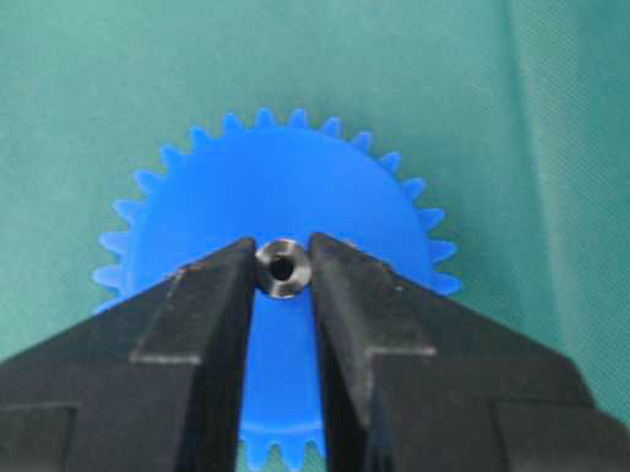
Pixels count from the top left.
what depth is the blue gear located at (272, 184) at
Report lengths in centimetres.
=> Around 18.7 centimetres.
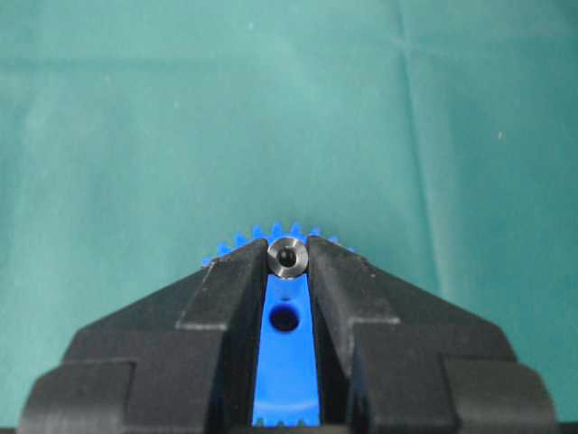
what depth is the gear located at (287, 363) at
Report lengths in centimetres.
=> Around 23.0 centimetres.
